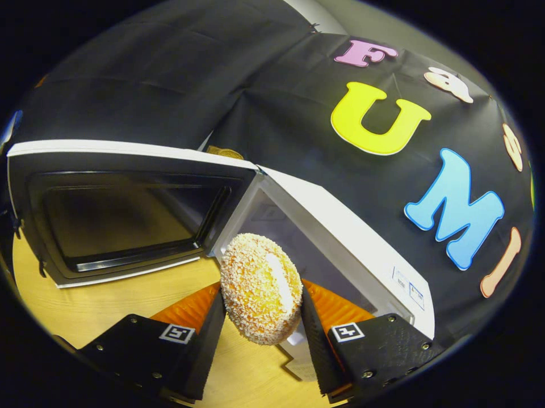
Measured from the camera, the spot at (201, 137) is 796mm away.
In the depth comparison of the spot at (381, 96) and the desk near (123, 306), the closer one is the desk near (123, 306).
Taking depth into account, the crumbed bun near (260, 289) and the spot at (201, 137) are 884mm apart.
